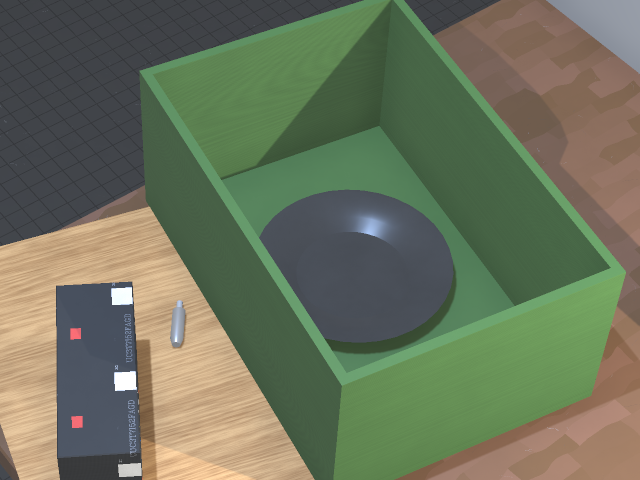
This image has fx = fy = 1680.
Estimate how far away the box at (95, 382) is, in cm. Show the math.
Real size ~ 6.5 cm
Edge pixels: (57, 384), (137, 380)
Apparent size = sqrt((137 - 57)**2 + (384 - 380)**2) = 80 px
Depth = focal length * real size / apparent size = 1680 * 6.5 / 80 = 136.5 cm
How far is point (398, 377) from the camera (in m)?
1.29
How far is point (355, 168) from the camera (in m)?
1.64
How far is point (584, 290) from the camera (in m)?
1.34
